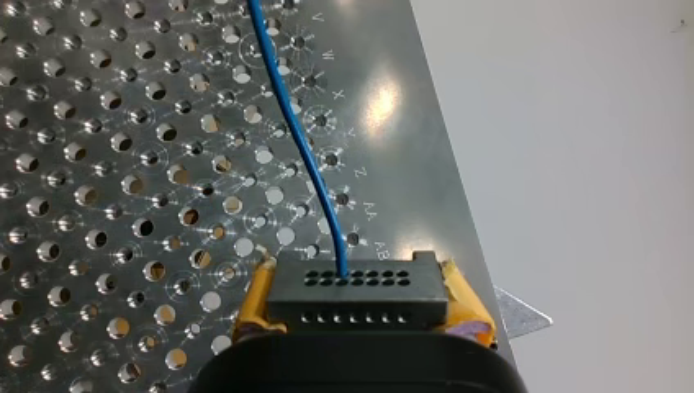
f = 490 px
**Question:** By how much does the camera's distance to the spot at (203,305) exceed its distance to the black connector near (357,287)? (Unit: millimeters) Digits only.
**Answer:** 112

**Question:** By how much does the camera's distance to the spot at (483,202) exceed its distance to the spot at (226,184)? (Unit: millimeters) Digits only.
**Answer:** 39

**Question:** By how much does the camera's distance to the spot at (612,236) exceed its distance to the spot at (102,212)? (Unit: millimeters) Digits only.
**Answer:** 59

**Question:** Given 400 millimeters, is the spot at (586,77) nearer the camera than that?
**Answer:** yep

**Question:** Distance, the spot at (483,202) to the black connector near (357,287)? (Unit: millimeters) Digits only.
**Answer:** 174

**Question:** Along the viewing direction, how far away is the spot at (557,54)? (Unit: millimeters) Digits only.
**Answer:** 283

